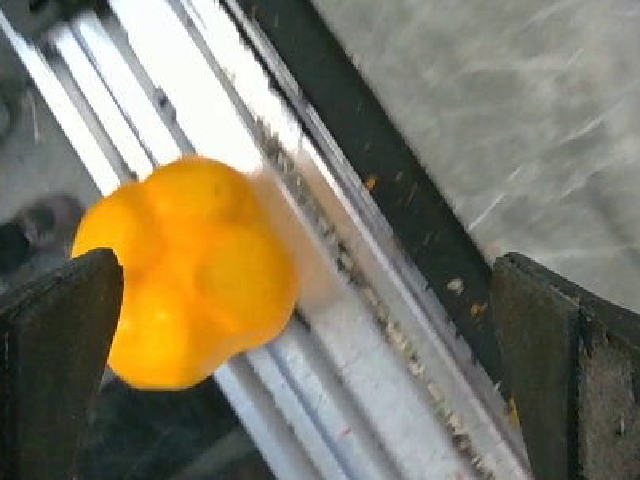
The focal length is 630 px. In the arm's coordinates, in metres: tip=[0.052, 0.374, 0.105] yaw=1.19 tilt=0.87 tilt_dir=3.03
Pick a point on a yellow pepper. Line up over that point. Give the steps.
Yellow pepper: at (209, 271)
Spot straight below the gripper: (394, 219)
Gap right in the image ≈ -0.044 m
Gap up in the image ≈ -0.012 m
Image right, in the arm's axes = (cos(yaw), sin(yaw)) = (cos(1.19), sin(1.19)) = (0.372, 0.928)
Image up, in the arm's axes = (-sin(yaw), cos(yaw)) = (-0.928, 0.372)
Move = gap right * image right + gap up * image up = -0.044 * (0.372, 0.928) + (-0.012) * (-0.928, 0.372) = (-0.005, -0.045) m
New position = tip + move = (0.052, 0.374) + (-0.005, -0.045) = (0.047, 0.329) m
Length of the move = sqrt((-0.005)^2 + (-0.045)^2) = 0.045 m
Lined up before the move (within 0.02 m)? 0.045 >= 0.02, so no
